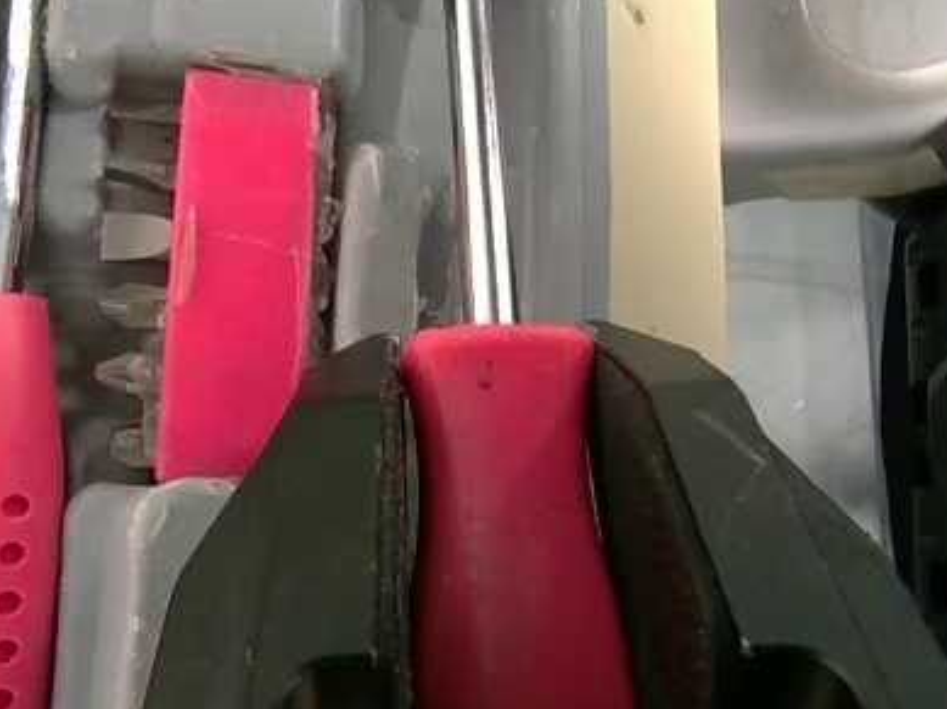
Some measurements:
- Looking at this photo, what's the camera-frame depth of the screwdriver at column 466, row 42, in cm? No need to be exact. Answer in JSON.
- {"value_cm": 12}
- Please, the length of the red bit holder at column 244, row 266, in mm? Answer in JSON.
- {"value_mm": 46}
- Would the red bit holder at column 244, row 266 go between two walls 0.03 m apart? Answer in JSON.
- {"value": true}
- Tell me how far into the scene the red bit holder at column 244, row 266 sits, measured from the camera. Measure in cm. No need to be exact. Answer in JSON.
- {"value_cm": 11}
